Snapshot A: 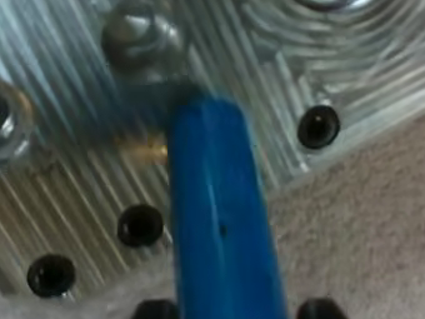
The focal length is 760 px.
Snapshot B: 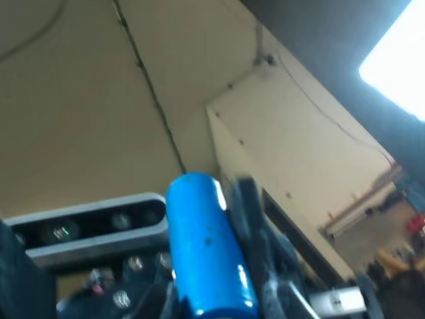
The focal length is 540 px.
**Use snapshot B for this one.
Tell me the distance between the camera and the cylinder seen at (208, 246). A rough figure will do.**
114 millimetres

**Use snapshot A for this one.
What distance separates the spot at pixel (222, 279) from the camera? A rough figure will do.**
108 millimetres

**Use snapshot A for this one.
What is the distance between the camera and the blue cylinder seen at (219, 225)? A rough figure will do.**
117 millimetres

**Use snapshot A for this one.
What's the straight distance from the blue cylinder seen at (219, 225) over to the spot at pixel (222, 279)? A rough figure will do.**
11 millimetres

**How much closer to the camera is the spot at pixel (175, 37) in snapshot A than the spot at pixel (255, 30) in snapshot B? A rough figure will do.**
3280 millimetres

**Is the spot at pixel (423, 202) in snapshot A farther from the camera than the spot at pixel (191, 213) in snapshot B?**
Yes

